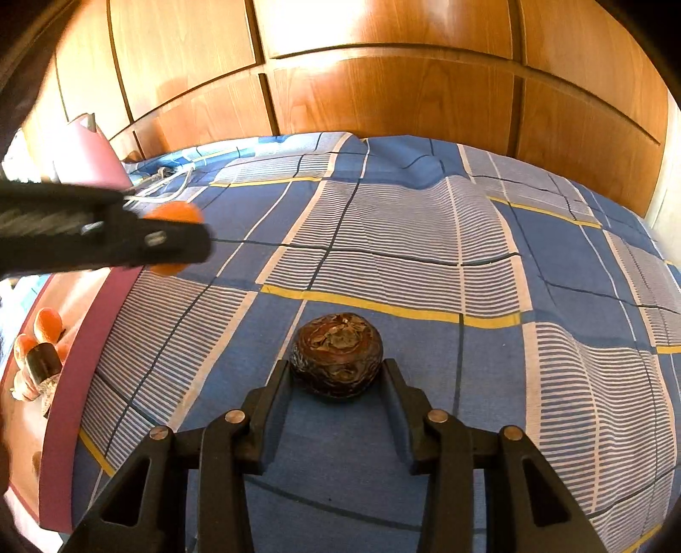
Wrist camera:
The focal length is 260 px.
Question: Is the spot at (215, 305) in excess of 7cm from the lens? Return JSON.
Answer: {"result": true}

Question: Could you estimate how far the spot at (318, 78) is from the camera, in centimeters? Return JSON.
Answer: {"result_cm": 29.5}

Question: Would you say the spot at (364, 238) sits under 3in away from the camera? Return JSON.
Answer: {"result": false}

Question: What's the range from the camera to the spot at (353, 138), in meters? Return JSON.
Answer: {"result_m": 0.314}

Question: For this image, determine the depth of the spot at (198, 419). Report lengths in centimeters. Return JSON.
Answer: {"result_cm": 11.1}

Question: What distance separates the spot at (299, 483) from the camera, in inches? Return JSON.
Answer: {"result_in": 3.5}

